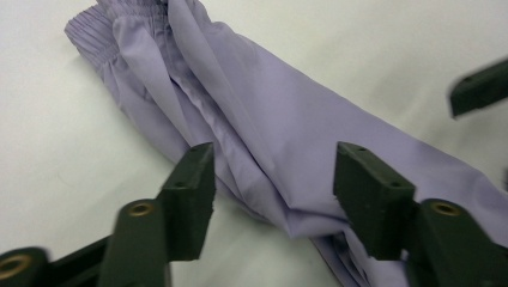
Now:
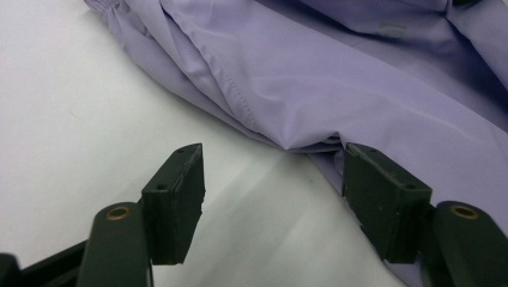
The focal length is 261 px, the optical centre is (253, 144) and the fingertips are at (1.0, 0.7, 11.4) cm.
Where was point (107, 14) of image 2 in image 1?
[103, 69]
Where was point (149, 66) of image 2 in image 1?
[150, 134]
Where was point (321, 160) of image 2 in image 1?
[323, 243]
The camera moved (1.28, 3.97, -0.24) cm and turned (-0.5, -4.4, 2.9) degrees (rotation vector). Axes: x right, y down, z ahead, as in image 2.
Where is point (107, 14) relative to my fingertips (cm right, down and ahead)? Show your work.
In image 1: (103, 69)
Lens distortion: small
Corrected for the turn = (103, 69) rotated by (0.5, 4.4, -2.9) degrees = (125, 76)
Disparity in y = 76 - 14 = 62 px
Pixels from centre = 76 - 144 = -68 px
Depth = (focal length * move down - pixels from centre * move ahead) / disparity = (261 * 3.97 - (-68) * (-0.24)) / 62 = (1036.17 - 16.32) / 62 = 1019.85 / 62 = 16.4 cm
Right of the camera ≈ -9.3 cm
Down from the camera ≈ -8.2 cm
From the fingertips = (right, down, depth) - fingertips = (-9.3, -8.2, 16.4) - (1.0, 0.7, 11.4) = (-10.3, -8.9, 5.0) cm
Between the fingers? no
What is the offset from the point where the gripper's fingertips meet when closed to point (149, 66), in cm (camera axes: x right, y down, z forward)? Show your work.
In image 1: (150, 134)
Lens distortion: small
Corrected for the turn = (150, 134) rotated by (0.5, 4.4, -2.9) degrees = (172, 137)
Disparity in y = 137 - 66 = 71 px
Pixels from centre = 137 - 144 = -7 px
Depth = (focal length * move down - pixels from centre * move ahead) / disparity = (261 * 3.97 - (-7) * (-0.24)) / 71 = (1036.17 - 1.68) / 71 = 1034.49 / 71 = 14.6 cm
Right of the camera = (x - centre x) * depth / focal length = (149 - 253) * 14.6 / 261 = -5.8 cm
Down from the camera = (y - centre y) * depth / focal length = (66 - 144) * 14.6 / 261 = -4.4 cm
From the fingertips = (right, down, depth) - fingertips = (-5.8, -4.4, 14.6) - (1.0, 0.7, 11.4) = (-6.8, -5.1, 3.2) cm
Between the fingers? no
